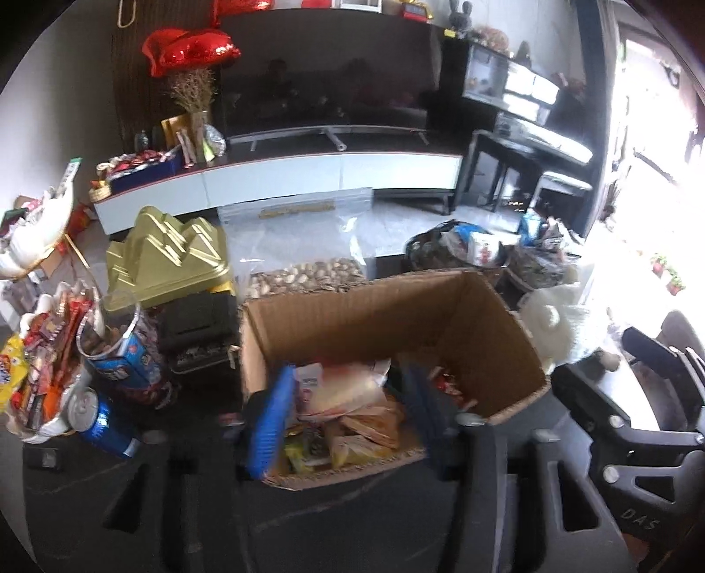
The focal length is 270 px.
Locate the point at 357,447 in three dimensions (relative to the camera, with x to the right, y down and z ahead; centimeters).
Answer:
(0.8, 14.9, 24.4)

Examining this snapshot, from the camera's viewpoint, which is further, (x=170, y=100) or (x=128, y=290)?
(x=170, y=100)

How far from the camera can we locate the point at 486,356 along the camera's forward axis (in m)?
0.26

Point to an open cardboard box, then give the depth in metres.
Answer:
(498, 335), 0.241 metres

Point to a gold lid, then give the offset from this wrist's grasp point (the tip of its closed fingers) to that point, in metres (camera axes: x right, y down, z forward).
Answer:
(170,260), offset (-0.228, -0.085, 0.158)

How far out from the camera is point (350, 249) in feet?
1.31

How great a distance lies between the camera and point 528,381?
0.20 meters

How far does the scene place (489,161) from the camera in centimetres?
162.7

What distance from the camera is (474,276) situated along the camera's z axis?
0.860 feet

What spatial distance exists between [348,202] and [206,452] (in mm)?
332

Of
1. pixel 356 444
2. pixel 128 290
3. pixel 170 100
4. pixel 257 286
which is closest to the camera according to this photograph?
pixel 356 444

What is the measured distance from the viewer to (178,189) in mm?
985

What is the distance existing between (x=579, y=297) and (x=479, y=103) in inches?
49.35

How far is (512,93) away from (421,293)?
180.5 centimetres

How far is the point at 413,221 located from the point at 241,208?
1.24 meters

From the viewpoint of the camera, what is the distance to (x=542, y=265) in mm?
425

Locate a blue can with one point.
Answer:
(104,419)

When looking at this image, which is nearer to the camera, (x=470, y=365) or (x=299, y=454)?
(x=299, y=454)

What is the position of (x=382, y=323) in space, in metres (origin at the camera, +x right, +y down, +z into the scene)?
(0.035, 0.025, 0.288)

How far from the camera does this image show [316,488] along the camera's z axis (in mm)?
241
